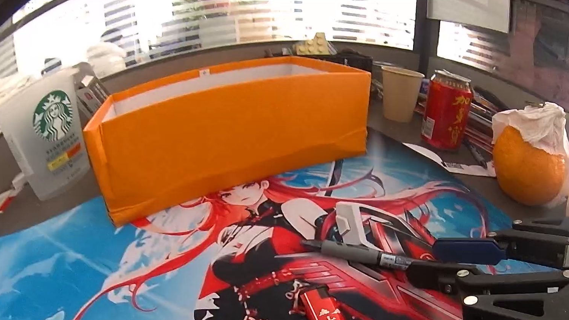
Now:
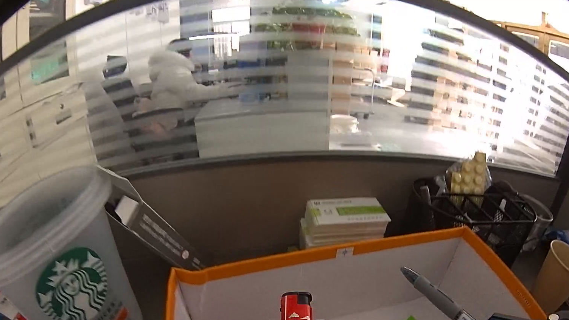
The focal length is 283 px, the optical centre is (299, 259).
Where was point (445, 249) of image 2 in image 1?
[280, 72]
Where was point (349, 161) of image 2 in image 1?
[220, 51]
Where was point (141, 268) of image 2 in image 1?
hidden
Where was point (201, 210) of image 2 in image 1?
hidden
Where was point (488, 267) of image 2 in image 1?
[305, 68]
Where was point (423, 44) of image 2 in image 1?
out of view
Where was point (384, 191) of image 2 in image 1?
hidden
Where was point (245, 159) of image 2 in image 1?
[154, 61]
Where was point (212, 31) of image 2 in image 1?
out of view
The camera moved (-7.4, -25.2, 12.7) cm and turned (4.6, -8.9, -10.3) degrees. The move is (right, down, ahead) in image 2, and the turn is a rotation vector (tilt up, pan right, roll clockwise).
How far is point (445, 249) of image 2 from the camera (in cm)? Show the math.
Same point in image 1: (280, 72)
Lens distortion: too large to triangulate
Depth ~ 27.0 cm
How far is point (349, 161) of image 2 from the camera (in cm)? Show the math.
Same point in image 1: (220, 51)
Lens distortion: too large to triangulate
Depth ~ 32.6 cm
